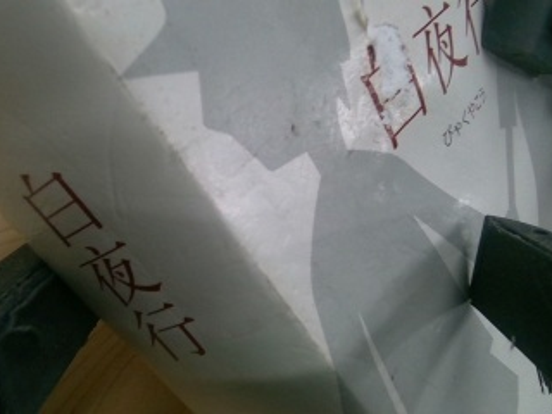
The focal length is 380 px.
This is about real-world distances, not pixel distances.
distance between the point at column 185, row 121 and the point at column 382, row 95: 4.2 cm.
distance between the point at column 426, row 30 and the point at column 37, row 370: 10.0 cm.
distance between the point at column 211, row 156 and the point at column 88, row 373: 9.9 cm.
